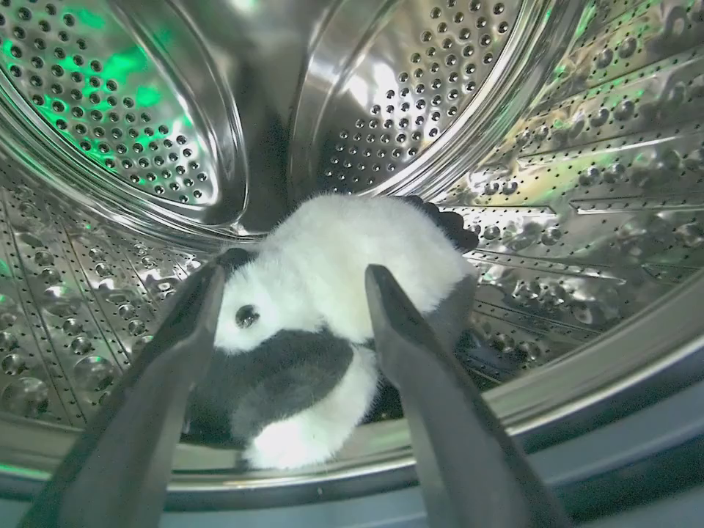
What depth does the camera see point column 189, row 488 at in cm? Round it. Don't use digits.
Fourteen centimetres.
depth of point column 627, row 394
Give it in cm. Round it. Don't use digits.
Fourteen centimetres.
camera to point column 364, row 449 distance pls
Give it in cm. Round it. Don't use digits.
Fifteen centimetres.
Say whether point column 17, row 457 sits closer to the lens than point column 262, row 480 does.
Yes.
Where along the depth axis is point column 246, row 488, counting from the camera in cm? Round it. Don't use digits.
Fourteen centimetres.
